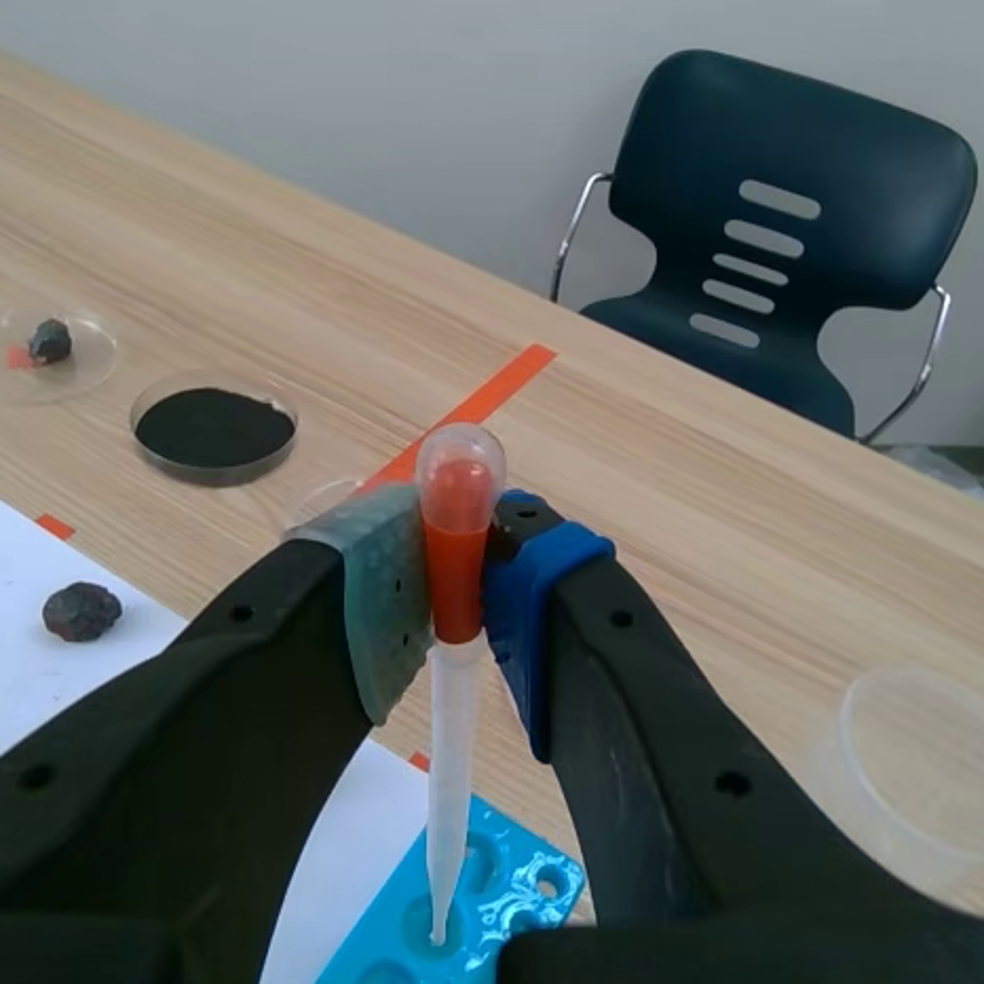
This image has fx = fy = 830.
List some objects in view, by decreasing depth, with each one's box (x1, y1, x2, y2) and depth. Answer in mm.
- dark green chair: [551, 51, 978, 441], 1110 mm
- red tape strip: [359, 344, 557, 492], 583 mm
- dark rock: [27, 319, 72, 365], 465 mm
- petri dish: [129, 372, 298, 488], 462 mm
- petri dish: [285, 477, 365, 536], 447 mm
- dark rock: [42, 583, 122, 642], 347 mm

